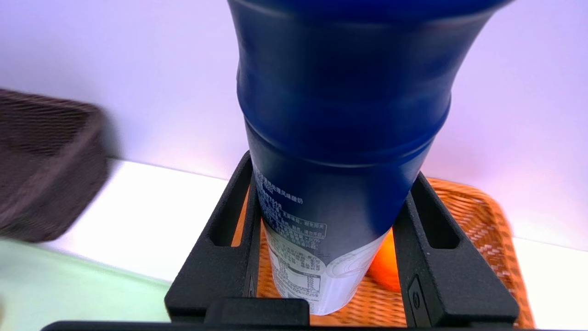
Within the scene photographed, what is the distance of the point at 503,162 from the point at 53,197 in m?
0.50

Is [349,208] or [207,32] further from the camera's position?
[207,32]

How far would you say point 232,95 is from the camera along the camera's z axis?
332 millimetres

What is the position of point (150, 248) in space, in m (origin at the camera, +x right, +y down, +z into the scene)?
(-0.187, 0.104, 0.379)

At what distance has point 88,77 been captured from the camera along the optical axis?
1.205 ft

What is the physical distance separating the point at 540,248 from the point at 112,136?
2.043 feet

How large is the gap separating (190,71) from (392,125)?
0.30 meters

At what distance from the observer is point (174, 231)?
399 mm

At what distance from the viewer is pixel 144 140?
0.44 m

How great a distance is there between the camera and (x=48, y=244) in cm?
37.6

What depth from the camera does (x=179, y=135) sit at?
407 mm

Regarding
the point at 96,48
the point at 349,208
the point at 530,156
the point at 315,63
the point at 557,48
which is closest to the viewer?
the point at 315,63

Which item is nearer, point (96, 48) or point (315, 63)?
point (315, 63)

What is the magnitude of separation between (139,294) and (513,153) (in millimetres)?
431

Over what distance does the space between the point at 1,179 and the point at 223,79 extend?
0.39m

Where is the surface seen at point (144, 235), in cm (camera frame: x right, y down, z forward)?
(-20.1, 9.0, 39.3)

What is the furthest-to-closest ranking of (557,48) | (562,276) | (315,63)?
(562,276) > (557,48) > (315,63)

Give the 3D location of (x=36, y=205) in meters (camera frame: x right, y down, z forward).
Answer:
(-0.278, 0.041, 0.316)

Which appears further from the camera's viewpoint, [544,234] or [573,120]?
[544,234]

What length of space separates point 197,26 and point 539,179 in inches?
15.18

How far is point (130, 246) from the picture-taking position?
38.0 centimetres

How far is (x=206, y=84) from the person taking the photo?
0.33 m

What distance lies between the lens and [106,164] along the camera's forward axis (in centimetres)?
42.5
